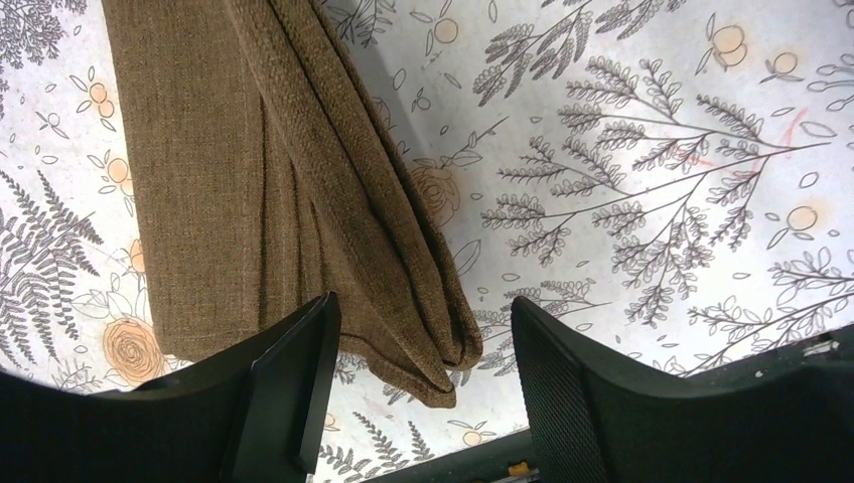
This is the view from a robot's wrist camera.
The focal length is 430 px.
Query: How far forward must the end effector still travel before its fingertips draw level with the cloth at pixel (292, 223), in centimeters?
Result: 4.4 cm
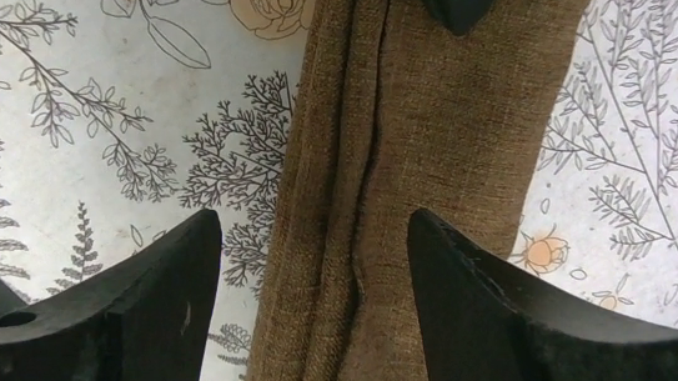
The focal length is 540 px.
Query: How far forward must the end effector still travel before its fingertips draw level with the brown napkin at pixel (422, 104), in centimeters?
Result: 3.0 cm
